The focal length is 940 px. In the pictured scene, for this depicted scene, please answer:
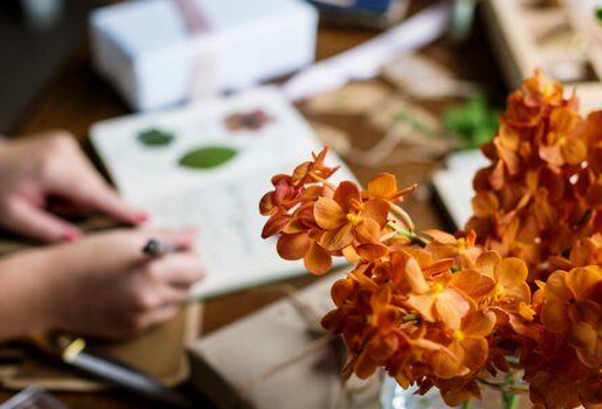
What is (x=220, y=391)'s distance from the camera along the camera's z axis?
2.14 ft

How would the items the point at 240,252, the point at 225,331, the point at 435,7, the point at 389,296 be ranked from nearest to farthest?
the point at 389,296
the point at 225,331
the point at 240,252
the point at 435,7

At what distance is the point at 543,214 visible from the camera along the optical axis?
53 centimetres

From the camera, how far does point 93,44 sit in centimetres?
104

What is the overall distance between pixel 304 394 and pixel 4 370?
240 millimetres

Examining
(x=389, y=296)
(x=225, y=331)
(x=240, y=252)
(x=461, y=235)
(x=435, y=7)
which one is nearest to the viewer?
(x=389, y=296)

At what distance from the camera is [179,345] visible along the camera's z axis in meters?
0.73

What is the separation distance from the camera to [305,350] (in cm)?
67

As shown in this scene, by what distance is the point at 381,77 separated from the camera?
1042 mm

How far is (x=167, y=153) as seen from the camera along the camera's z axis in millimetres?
925

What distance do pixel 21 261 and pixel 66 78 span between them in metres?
0.37

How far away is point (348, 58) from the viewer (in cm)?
106

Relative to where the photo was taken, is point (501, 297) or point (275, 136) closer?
point (501, 297)

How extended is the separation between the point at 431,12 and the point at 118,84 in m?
0.39

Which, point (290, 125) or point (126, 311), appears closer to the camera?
point (126, 311)

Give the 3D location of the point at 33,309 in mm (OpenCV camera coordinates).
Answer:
(-207, 82, 720)

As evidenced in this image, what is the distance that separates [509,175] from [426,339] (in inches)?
6.2

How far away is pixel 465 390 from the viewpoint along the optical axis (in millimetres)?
427

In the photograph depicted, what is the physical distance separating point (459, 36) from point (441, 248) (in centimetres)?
70

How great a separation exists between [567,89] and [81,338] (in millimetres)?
509

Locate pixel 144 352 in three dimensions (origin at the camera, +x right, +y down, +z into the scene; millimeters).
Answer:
(-122, 115, 728)

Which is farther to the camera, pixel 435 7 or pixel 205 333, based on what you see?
pixel 435 7

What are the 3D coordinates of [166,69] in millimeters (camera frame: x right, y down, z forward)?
(-140, -140, 969)
